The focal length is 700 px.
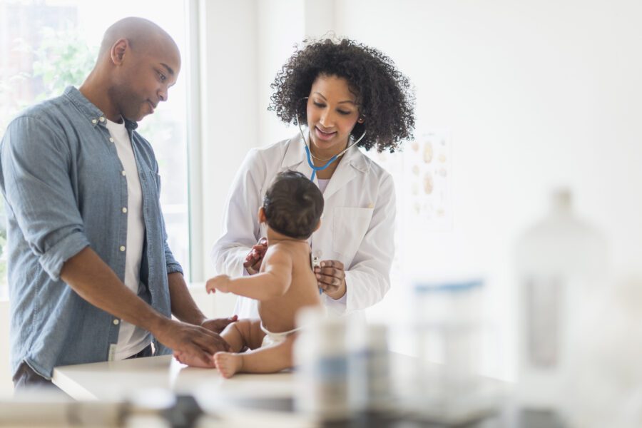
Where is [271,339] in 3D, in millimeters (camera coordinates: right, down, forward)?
(-115, 291, 1628)

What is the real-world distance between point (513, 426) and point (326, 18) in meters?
3.68

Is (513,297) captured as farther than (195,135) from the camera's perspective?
No

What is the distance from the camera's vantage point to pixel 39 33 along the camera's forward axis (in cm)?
412

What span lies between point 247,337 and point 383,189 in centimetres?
75

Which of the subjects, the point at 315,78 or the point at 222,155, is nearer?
the point at 315,78

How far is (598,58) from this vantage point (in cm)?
272

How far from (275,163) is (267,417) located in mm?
1275

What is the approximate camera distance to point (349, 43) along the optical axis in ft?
7.61

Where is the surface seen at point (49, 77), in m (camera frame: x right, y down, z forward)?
(-1.61, -0.81, 4.15)

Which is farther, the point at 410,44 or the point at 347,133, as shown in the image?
the point at 410,44

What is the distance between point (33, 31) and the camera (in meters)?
4.11

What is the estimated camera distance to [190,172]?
464 centimetres

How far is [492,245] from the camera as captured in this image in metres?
3.18

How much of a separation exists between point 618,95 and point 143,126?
2.90m

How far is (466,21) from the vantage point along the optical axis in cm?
333

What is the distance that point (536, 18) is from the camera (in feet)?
9.80

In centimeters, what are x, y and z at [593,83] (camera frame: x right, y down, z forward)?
(106, -51, 273)

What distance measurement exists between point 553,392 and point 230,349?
3.11 feet

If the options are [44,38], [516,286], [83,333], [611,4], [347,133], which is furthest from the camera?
[44,38]

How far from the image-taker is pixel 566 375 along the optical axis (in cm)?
88

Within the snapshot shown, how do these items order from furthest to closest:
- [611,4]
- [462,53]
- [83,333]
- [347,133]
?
[462,53] → [611,4] → [347,133] → [83,333]

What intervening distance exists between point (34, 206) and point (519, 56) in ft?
7.21
